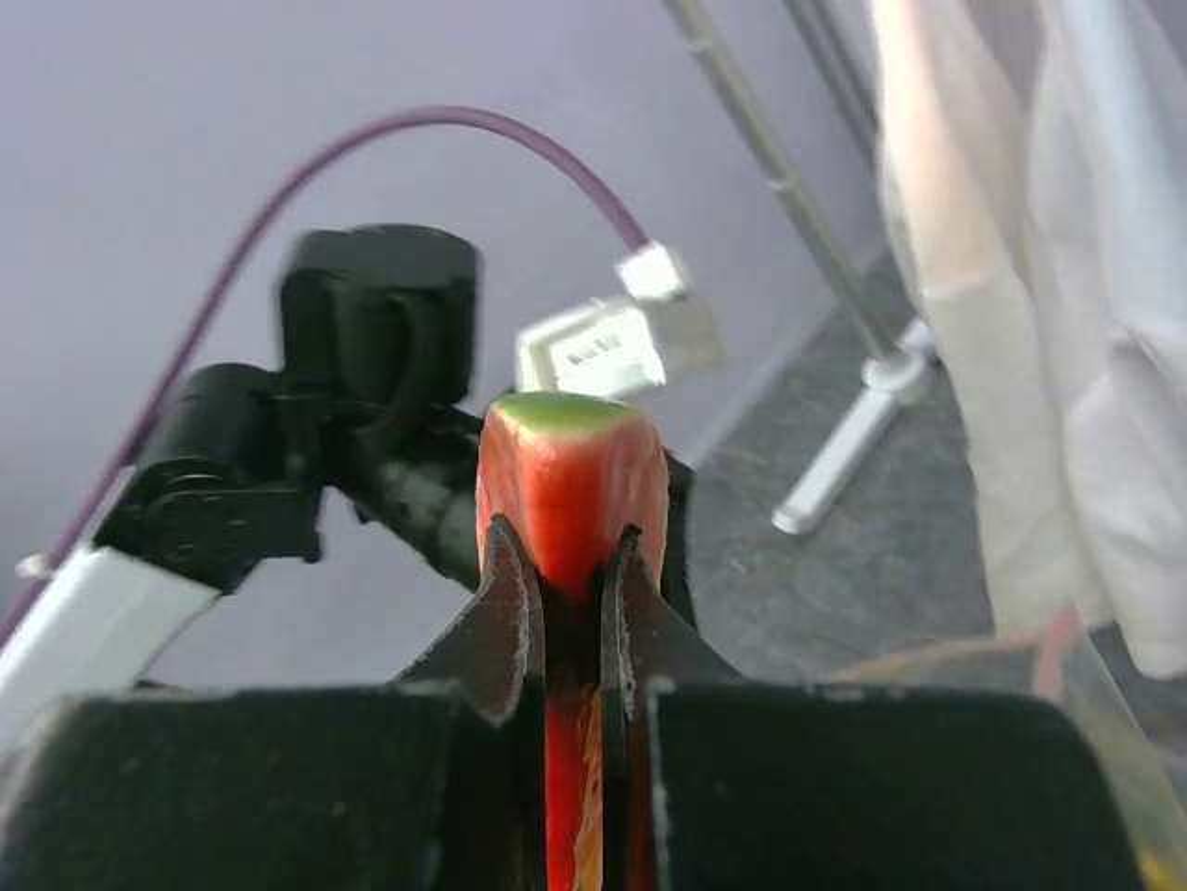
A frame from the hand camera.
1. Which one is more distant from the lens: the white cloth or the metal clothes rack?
The metal clothes rack.
